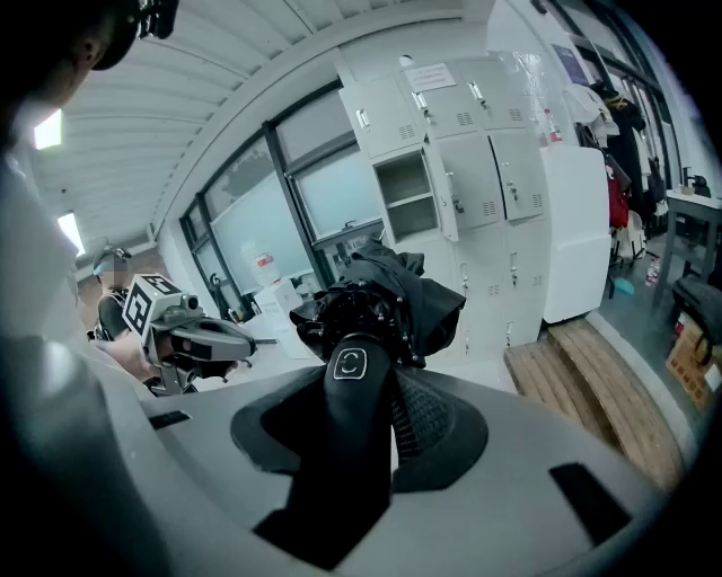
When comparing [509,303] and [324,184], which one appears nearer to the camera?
[509,303]

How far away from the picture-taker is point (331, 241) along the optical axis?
1.720 m

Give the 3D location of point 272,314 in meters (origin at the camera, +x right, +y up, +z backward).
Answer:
(-0.892, -0.283, -1.572)

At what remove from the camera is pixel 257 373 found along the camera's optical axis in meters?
1.744

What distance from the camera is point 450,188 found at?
687mm

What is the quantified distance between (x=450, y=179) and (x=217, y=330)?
3.166ft

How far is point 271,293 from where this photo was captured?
1.453 m

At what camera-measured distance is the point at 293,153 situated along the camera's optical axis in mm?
1437

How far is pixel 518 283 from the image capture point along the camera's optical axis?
75.7cm

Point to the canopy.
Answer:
(389, 287)

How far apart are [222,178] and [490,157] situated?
118.44 inches

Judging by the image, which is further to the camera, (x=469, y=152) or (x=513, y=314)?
(x=513, y=314)

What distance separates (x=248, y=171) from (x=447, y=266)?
243.3 centimetres

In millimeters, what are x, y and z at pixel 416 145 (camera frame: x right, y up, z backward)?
(256, 660, -645)

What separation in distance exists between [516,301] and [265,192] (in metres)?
2.549

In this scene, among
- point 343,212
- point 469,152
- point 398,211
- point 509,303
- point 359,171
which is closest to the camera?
point 469,152

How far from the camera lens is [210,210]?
207.2cm

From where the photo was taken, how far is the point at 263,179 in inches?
65.39
